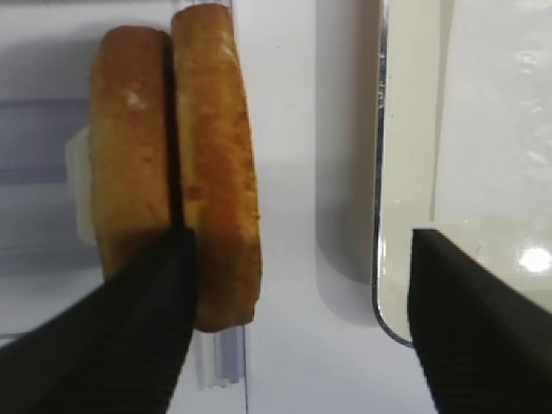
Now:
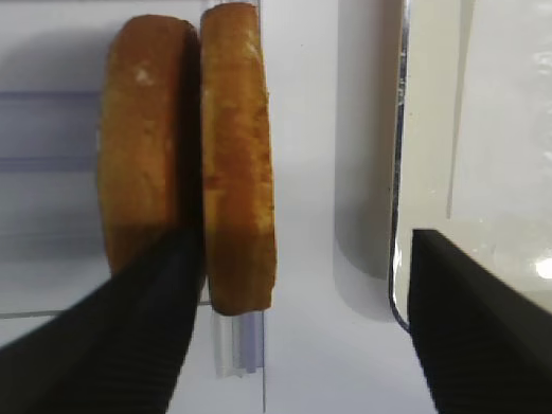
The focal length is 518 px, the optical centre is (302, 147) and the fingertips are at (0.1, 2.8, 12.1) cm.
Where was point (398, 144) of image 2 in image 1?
[379, 148]
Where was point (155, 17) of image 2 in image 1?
[131, 28]
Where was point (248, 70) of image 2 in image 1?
[225, 74]
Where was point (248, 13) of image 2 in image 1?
[222, 14]
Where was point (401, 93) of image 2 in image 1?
[381, 96]
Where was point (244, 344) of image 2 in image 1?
[226, 354]
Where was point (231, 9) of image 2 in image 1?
[204, 10]
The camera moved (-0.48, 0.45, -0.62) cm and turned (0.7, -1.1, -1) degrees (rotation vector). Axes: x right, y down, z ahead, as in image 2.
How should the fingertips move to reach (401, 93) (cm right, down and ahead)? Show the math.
In image 1: (381, 96)
Lens distortion: small, but the shift is too small to rely on once the turn is undone
Estimated depth ≈ 21.7 cm
Right of the camera = (x - centre x) · depth / focal length = (401 - 302) · 21.7 / 518 = 4.1 cm
Down from the camera = (y - centre y) · depth / focal length = (93 - 147) · 21.7 / 518 = -2.3 cm
Offset = (right, down, depth) - fingertips = (4.1, -2.3, 21.7) - (0.1, 2.8, 12.1) = (4.0, -5.1, 9.6) cm
Would the fingertips close on that exact spot? no
